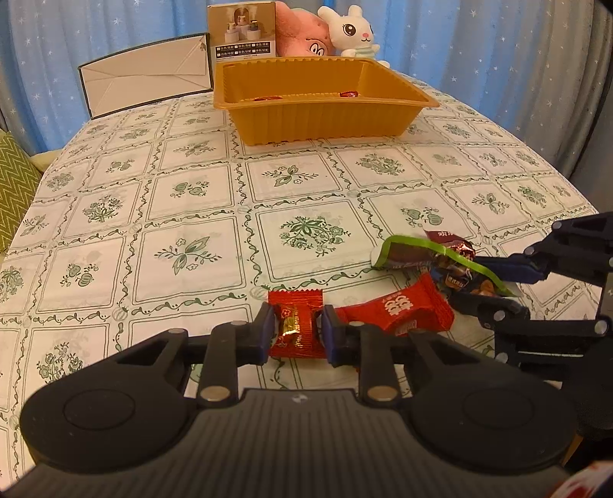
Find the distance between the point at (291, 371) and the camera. Approximately 149 mm.
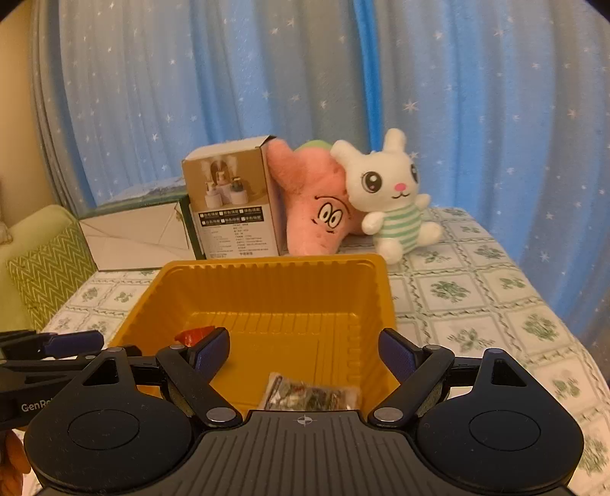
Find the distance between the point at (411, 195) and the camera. Approximately 380 mm.
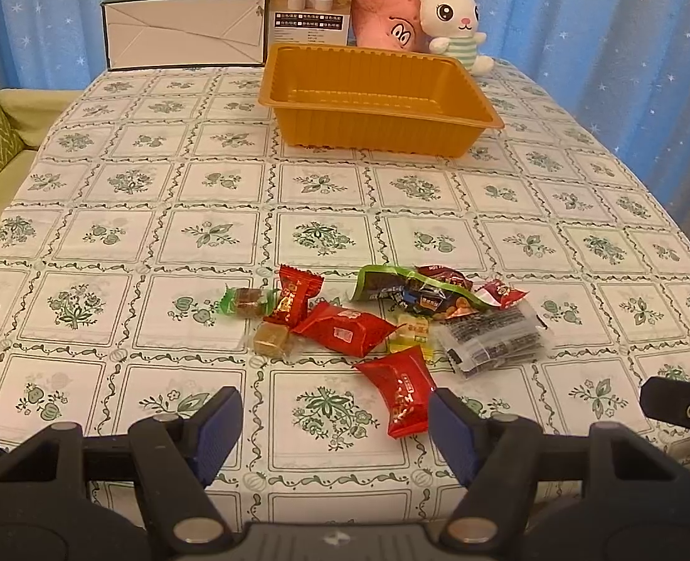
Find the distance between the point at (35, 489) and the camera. Approximately 60 mm.
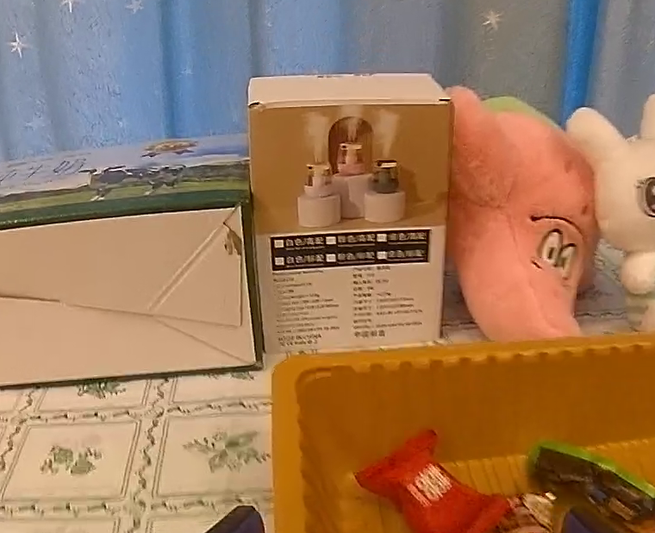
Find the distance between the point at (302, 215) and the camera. Approximately 432 mm.
